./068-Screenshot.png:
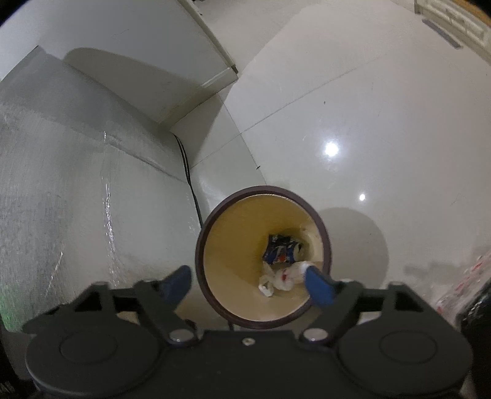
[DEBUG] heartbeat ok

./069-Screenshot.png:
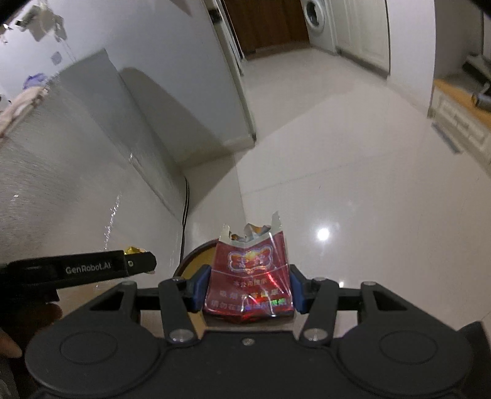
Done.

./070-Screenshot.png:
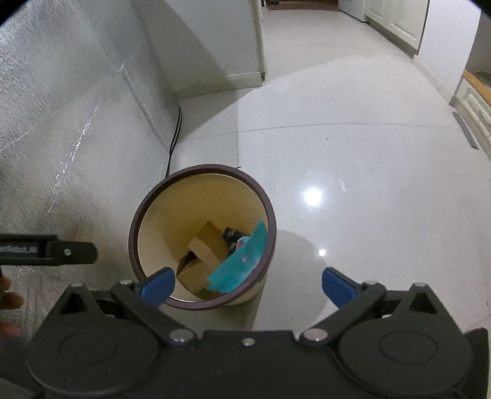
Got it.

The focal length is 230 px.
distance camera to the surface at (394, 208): 59 cm
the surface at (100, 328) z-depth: 5 cm
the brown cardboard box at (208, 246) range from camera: 47 cm
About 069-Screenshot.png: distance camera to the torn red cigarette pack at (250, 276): 12 cm
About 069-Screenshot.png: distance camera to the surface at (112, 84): 58 cm
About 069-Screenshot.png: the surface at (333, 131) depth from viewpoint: 104 cm
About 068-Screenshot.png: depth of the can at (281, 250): 58 cm
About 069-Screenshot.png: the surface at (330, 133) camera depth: 104 cm
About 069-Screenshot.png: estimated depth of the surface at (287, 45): 225 cm
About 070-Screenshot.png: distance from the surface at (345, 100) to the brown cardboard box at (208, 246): 81 cm
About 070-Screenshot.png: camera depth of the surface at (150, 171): 63 cm
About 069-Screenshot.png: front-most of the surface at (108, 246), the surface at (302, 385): the surface at (302, 385)
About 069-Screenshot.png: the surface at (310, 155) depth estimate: 98 cm
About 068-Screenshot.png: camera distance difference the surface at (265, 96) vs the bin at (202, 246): 36 cm
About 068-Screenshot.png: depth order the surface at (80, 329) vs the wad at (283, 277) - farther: the wad at (283, 277)
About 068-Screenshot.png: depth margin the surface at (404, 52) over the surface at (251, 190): 18 cm
